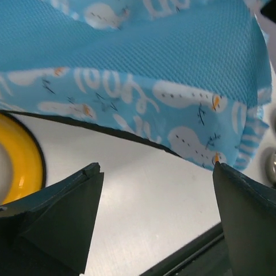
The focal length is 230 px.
Should the end effector go left or right so it's aligned with the round plastic bowl at (28,157)? Reply in plain English. Left for the round plastic bowl at (28,157).
Distance the end effector must still advance to come level with the round plastic bowl at (28,157)? (Unit: meters) Reply in plain English. About 0.103 metres, forward only.
